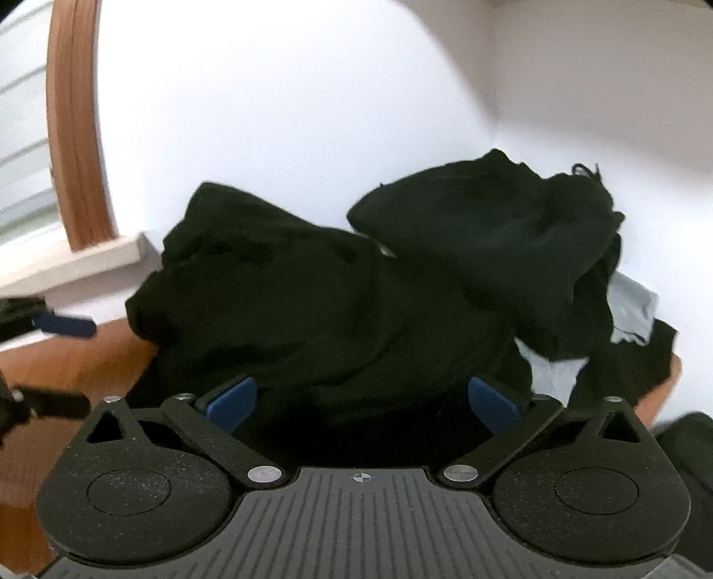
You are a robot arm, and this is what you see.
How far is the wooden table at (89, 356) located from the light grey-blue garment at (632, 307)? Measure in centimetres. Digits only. 65
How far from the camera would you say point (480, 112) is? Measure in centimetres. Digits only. 48
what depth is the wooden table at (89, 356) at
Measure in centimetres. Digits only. 28
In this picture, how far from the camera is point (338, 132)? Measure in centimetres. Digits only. 41
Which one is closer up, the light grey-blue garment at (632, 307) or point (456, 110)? light grey-blue garment at (632, 307)
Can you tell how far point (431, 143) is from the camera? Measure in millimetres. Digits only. 475
